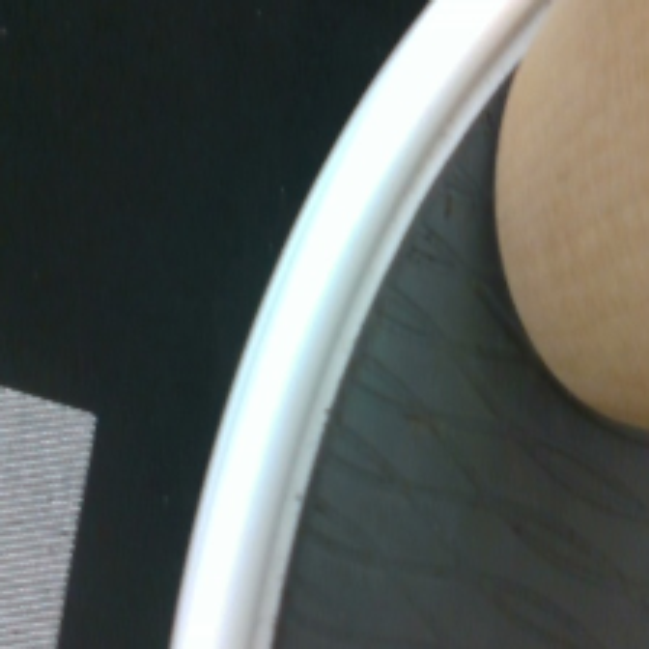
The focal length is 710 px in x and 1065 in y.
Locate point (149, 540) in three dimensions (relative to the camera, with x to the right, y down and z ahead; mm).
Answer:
(-78, 60, 302)

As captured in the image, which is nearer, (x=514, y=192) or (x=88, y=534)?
(x=514, y=192)

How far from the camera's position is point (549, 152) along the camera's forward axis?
0.346ft

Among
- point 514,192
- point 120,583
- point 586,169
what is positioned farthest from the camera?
point 120,583

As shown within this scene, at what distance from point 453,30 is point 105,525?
22.6 centimetres

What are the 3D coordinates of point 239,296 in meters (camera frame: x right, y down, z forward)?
(-0.042, -0.008, 0.313)

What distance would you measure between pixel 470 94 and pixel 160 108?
21.2 cm

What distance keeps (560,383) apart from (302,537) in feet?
0.177

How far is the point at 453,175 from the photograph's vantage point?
138 mm

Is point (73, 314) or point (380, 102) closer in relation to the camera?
point (380, 102)

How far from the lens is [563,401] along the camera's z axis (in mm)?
140

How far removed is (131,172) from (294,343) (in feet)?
0.689

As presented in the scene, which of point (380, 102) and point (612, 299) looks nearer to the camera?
point (612, 299)

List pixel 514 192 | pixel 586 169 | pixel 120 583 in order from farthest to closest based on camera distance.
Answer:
pixel 120 583 → pixel 514 192 → pixel 586 169

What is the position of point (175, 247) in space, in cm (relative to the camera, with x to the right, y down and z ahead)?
(-7.0, -2.3, 31.3)

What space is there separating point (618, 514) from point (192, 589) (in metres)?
0.083

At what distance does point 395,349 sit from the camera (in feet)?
0.447

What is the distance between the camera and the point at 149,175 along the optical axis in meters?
0.315

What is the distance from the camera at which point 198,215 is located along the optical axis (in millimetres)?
315

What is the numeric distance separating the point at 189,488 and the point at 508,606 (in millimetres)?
192

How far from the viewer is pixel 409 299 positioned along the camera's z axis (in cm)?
13.7

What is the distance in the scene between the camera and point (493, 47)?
136 millimetres

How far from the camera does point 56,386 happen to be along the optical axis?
30.6 cm
